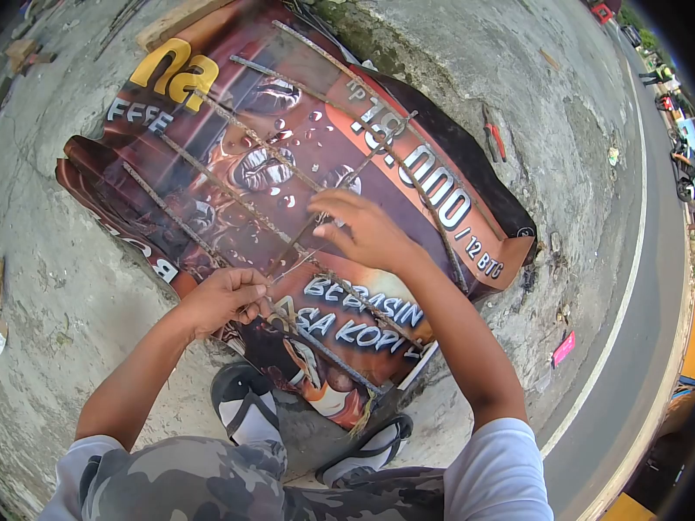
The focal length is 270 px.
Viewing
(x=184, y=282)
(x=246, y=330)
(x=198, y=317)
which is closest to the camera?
(x=198, y=317)

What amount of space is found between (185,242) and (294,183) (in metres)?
0.261

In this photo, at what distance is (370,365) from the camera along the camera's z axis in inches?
22.97

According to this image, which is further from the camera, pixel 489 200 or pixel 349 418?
pixel 489 200

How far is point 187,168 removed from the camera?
476 millimetres

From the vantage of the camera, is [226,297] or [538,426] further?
[538,426]

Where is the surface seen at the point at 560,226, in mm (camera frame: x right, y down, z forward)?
(678, -118, 645)

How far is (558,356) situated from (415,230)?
0.810m

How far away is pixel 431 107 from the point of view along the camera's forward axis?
0.508 m

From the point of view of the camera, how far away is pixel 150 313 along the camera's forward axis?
35.4cm

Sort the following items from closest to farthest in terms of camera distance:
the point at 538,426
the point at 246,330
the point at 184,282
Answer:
the point at 184,282
the point at 246,330
the point at 538,426

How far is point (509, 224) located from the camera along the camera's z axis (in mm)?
606

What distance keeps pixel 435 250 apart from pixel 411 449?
521mm

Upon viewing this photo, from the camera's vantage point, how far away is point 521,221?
1.893ft

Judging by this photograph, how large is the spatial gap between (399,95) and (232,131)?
1.270ft

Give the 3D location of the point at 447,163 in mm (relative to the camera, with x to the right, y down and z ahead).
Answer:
(250, -239, 601)

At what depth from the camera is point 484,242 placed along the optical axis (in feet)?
2.109

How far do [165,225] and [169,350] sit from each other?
1.008ft

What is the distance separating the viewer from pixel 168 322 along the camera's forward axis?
0.844ft

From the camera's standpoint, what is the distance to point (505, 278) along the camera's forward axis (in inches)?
22.38

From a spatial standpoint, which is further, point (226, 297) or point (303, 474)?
point (303, 474)

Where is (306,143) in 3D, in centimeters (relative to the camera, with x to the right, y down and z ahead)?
(-8.5, -25.4, 53.8)

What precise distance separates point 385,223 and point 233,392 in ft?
1.201
